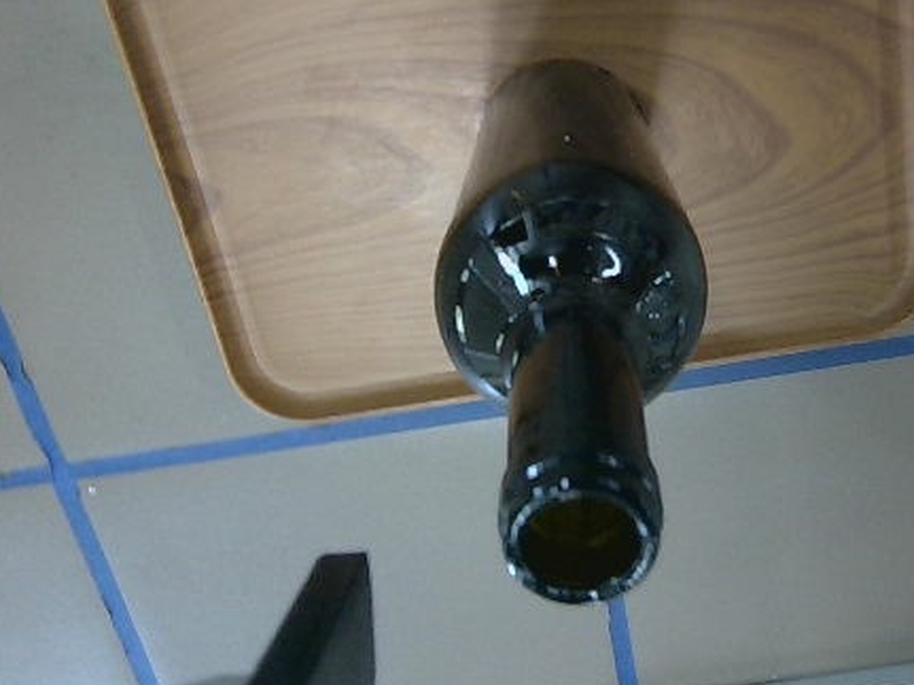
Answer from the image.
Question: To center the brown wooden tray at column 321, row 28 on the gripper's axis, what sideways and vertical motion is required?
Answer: Left by 116 millimeters, up by 108 millimeters

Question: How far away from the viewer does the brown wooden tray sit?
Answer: Around 381 millimeters

